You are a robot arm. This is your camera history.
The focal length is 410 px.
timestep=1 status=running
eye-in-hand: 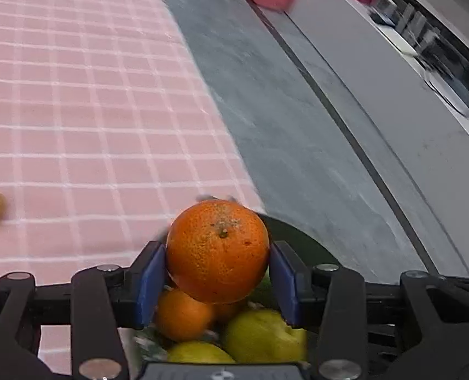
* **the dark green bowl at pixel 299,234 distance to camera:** 0.335 m
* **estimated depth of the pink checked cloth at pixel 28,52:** 0.444 m
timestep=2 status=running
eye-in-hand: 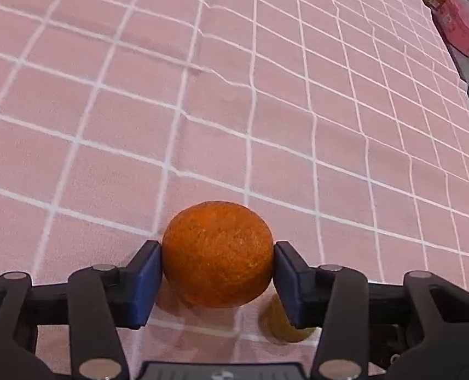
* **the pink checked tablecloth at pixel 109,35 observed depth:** 0.232 m
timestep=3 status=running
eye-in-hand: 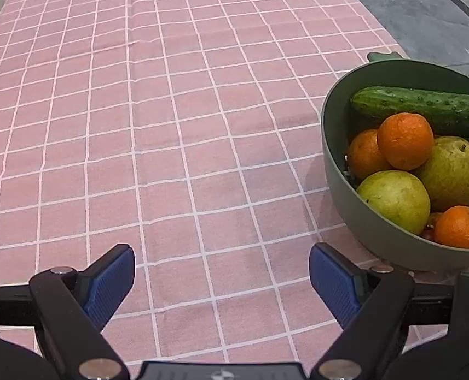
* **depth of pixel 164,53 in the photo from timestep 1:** 0.566 m
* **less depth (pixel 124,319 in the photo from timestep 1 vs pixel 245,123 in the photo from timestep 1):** Pixel 124,319 in the photo from timestep 1
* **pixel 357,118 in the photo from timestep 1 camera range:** 1.607 m
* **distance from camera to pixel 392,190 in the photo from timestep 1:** 1.368 m
